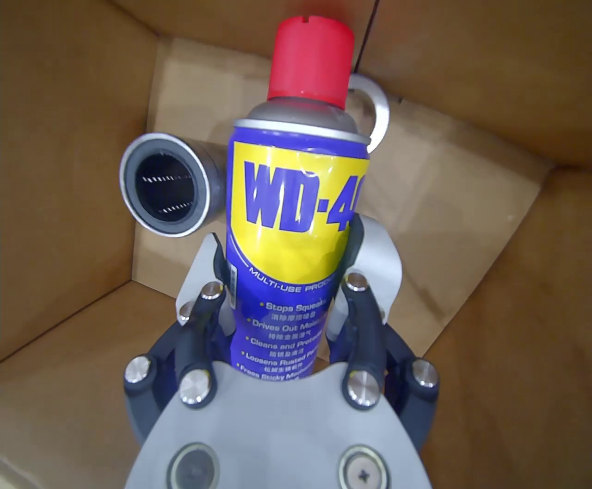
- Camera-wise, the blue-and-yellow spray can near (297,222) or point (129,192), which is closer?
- The blue-and-yellow spray can near (297,222).
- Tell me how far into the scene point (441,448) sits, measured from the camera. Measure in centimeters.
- 13.3 cm.
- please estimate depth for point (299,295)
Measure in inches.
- 3.8 in.
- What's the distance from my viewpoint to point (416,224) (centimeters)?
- 15.2 cm.
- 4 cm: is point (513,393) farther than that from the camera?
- Yes.
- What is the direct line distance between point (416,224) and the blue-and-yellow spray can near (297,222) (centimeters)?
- 10.9 cm.
